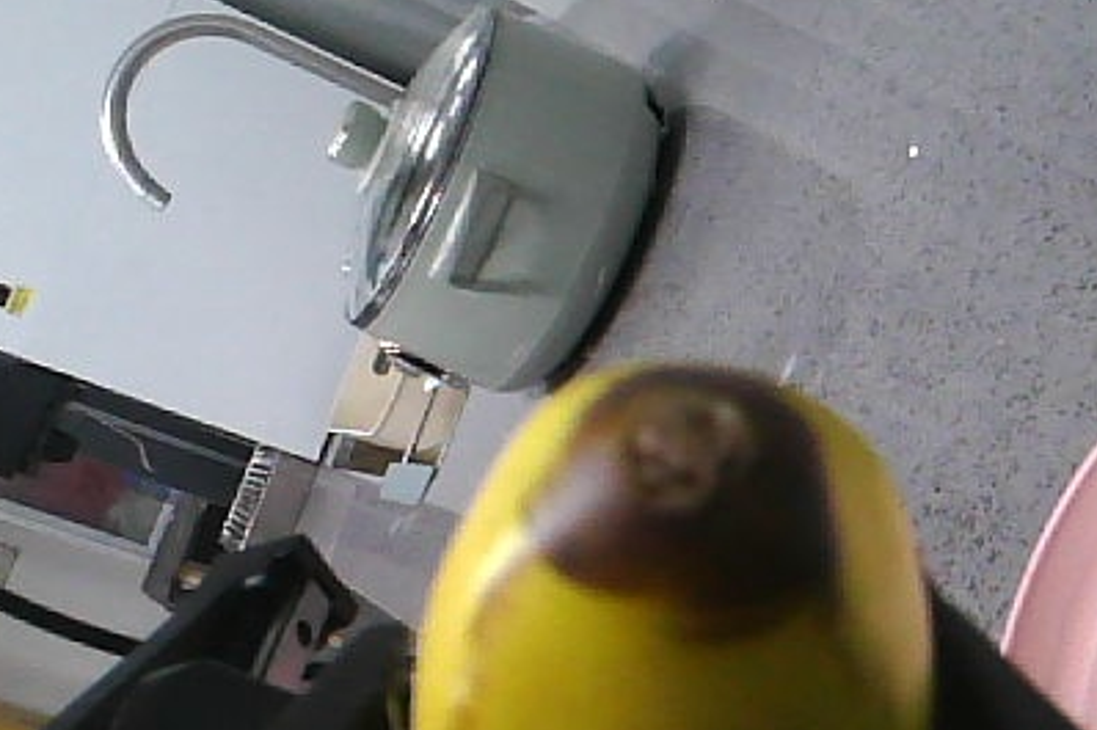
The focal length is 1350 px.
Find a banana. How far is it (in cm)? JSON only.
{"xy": [676, 654], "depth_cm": 7.5}
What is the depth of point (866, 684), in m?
0.080
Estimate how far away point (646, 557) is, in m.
0.075
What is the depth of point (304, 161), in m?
1.606
